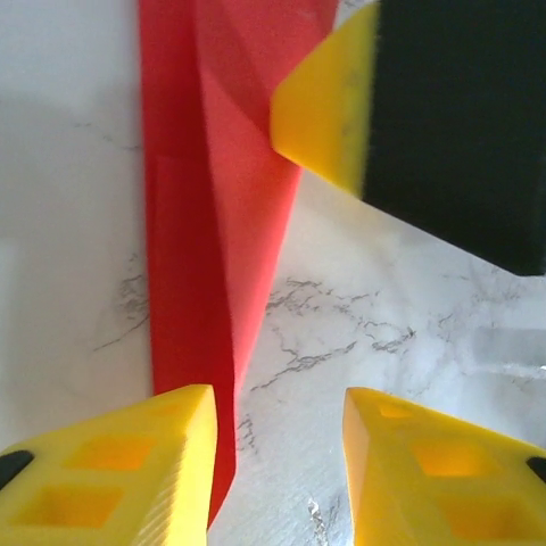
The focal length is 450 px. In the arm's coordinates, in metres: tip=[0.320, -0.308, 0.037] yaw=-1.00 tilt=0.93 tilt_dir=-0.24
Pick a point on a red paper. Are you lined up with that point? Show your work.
Red paper: at (215, 56)
Where the gripper would land if lowered straight down: (210, 391)
Error right in the image: about -0.004 m
Error up in the image: about 0.086 m
Image right, in the arm's axes = (cos(yaw), sin(yaw)) = (cos(-1.00), sin(-1.00)) = (0.540, -0.841)
Image up, in the arm's axes = (-sin(yaw), cos(yaw)) = (0.841, 0.540)
Move = error right * image right + error up * image up = -0.004 * (0.540, -0.841) + 0.086 * (0.841, 0.540) = (0.070, 0.050) m
New position = tip + move = (0.320, -0.308) + (0.070, 0.050) = (0.390, -0.258) m
Distance to move = sqrt(0.070^2 + 0.050^2) = 0.086 m
Lined up (within 0.02 m)? 0.086 >= 0.02, so no
